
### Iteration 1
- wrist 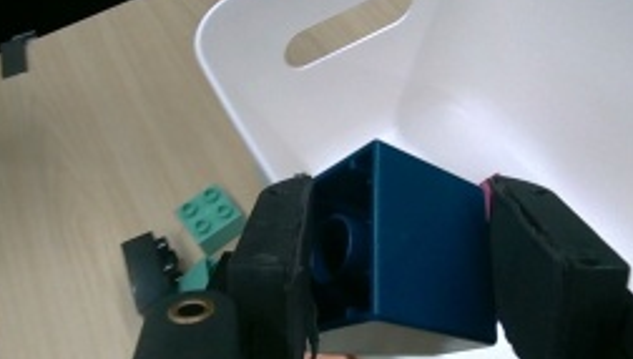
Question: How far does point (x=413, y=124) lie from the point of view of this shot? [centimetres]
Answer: 37.5 centimeters.

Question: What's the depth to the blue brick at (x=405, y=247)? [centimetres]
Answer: 8.6 centimeters.

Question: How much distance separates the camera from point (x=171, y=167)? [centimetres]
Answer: 39.2 centimeters.


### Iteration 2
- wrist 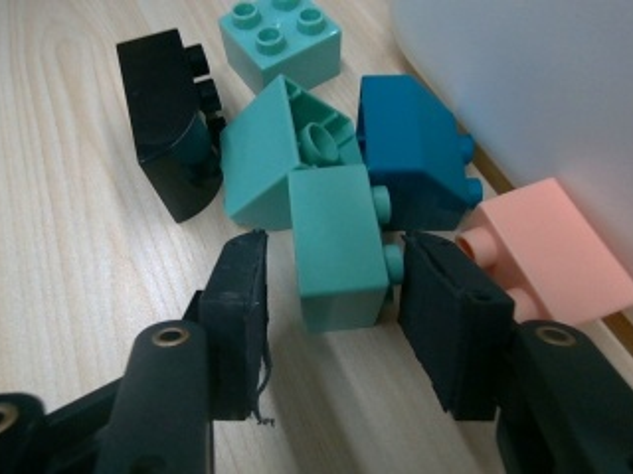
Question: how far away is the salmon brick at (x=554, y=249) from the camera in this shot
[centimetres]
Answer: 9.3 centimeters.

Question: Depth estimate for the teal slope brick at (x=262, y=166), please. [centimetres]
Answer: 11.3 centimeters.

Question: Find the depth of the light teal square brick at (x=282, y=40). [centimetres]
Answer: 13.8 centimeters.


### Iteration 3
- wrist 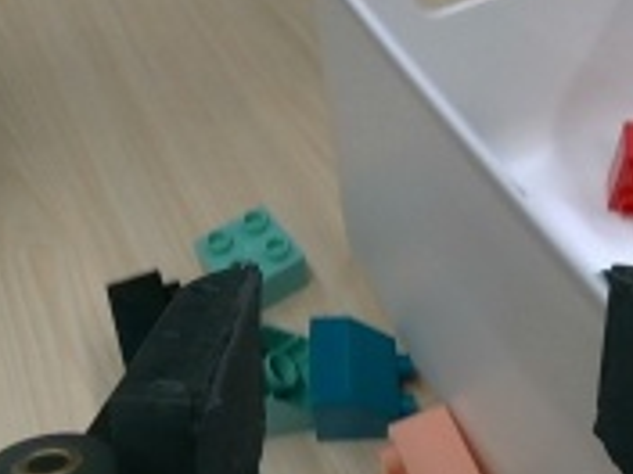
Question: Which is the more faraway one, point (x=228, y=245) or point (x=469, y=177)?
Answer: Point (x=228, y=245).

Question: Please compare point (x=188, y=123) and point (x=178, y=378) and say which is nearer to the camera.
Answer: Point (x=178, y=378).


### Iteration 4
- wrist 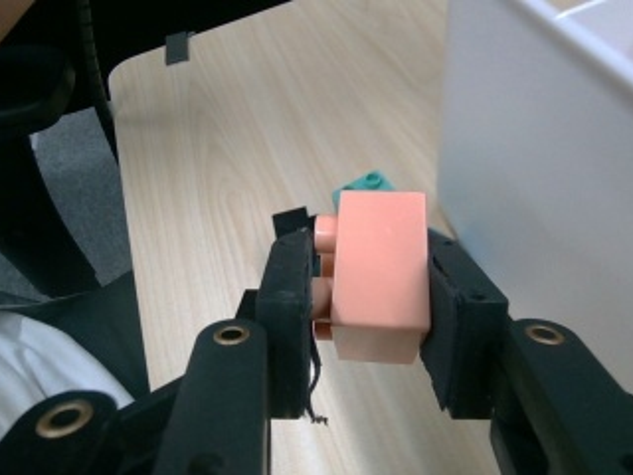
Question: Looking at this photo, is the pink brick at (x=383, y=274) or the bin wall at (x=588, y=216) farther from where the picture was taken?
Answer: The bin wall.

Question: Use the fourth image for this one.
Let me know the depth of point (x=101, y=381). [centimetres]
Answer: 26.6 centimeters.

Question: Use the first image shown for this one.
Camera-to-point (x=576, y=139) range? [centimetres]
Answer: 30.8 centimeters.


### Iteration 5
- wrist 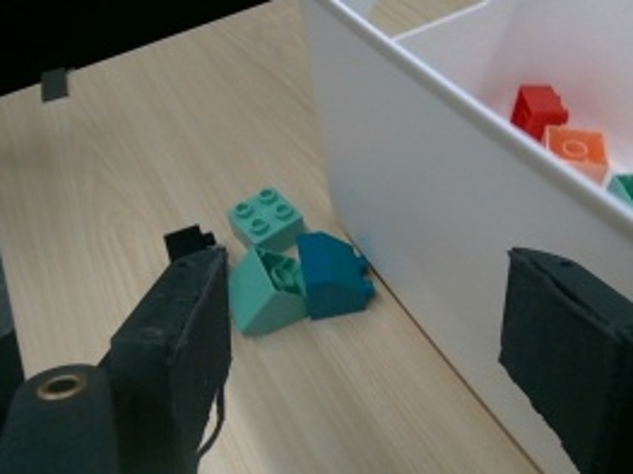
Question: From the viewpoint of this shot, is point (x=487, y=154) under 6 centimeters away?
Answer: No.

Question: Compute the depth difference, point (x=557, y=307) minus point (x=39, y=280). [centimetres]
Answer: -22.3 centimeters.


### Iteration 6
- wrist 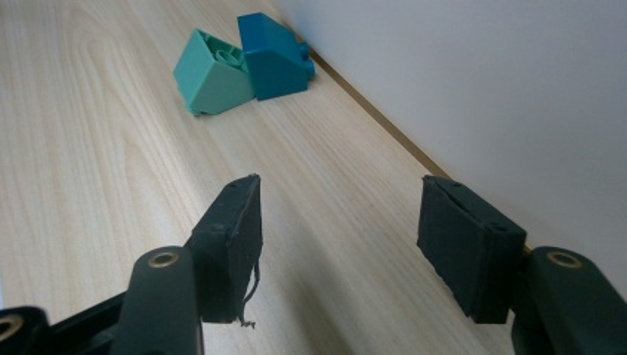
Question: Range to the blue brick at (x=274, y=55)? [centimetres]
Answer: 15.5 centimeters.

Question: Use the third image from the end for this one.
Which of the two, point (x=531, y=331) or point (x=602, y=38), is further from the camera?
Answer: Point (x=602, y=38).

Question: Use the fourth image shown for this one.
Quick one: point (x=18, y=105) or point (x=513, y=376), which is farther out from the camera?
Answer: Point (x=18, y=105).

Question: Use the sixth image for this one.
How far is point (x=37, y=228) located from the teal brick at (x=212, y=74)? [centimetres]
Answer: 10.8 centimeters.

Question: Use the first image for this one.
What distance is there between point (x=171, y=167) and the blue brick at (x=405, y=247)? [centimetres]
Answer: 32.8 centimeters.

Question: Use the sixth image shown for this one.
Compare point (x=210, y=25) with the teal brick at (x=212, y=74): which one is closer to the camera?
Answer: The teal brick at (x=212, y=74).

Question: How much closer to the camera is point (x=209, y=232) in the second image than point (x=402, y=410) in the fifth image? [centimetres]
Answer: 9.9 centimeters.

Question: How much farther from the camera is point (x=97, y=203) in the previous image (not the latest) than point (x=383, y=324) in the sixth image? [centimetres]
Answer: 22.1 centimeters.

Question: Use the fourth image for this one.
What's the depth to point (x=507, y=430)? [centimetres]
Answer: 6.9 centimeters.

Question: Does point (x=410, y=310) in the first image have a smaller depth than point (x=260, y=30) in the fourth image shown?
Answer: Yes.

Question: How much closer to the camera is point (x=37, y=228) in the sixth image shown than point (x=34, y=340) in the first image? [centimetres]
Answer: 18.3 centimeters.

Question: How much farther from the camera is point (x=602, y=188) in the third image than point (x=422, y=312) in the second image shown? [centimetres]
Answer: 23.5 centimeters.

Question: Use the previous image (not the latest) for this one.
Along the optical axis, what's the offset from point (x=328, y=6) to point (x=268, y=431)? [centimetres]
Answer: 5.6 centimeters.

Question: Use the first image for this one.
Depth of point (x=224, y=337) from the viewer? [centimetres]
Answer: 6.2 centimeters.

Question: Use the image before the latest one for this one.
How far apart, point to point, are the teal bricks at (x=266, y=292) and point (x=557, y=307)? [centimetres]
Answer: 17.9 centimeters.

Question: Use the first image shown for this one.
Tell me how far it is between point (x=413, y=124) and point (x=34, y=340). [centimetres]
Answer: 27.3 centimeters.

